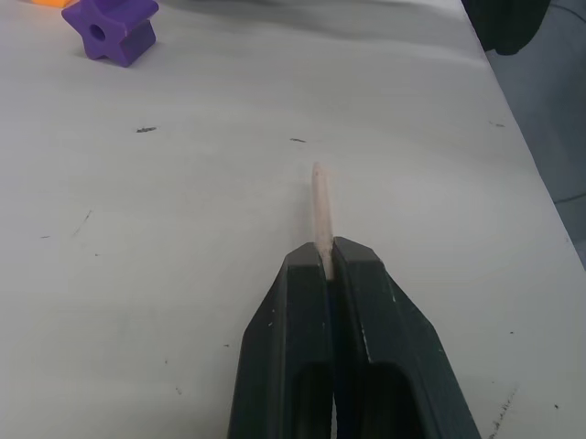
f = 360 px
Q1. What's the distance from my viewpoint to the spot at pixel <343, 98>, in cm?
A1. 17.2 centimeters, roughly.

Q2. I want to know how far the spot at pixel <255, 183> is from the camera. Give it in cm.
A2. Close to 13.2 centimeters.

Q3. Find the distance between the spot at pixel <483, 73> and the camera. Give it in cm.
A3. Around 19.9 centimeters.

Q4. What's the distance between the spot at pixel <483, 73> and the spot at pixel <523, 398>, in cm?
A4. 17.1 centimeters

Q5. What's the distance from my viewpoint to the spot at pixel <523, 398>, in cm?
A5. I'd say 9.4 centimeters.

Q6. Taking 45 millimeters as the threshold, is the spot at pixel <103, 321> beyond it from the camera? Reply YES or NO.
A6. YES.

